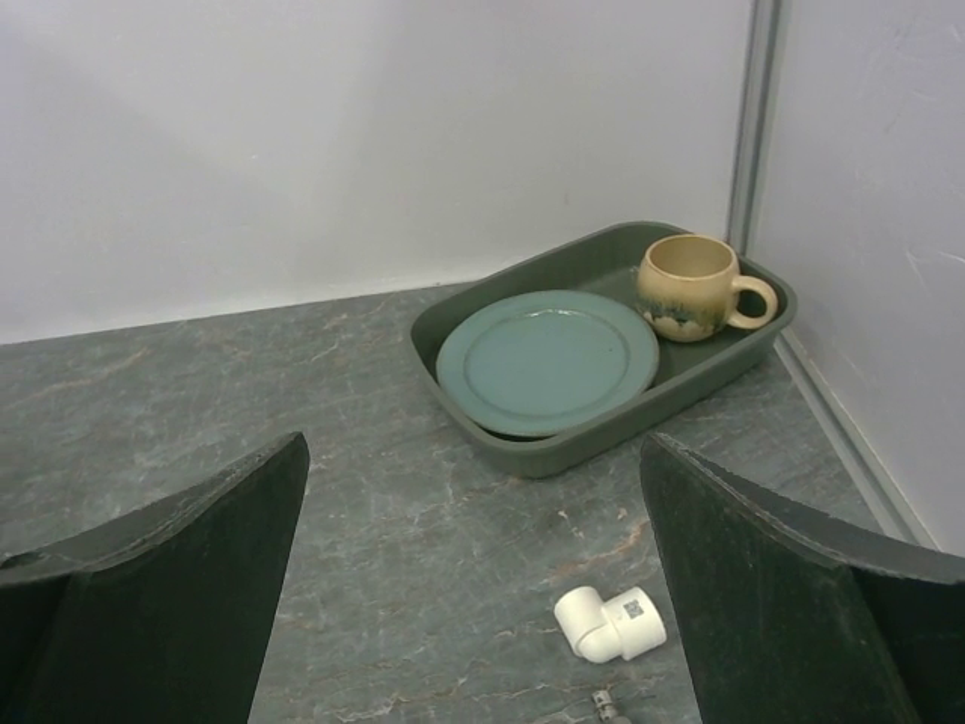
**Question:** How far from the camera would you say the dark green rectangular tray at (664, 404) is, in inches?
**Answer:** 20.0 in.

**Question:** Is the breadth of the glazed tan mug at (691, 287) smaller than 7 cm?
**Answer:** No.

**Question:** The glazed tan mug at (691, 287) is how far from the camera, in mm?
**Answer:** 554 mm.

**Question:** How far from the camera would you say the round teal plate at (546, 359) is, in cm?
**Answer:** 60.0 cm.

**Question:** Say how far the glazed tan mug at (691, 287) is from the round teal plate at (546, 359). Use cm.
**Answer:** 15.5 cm.

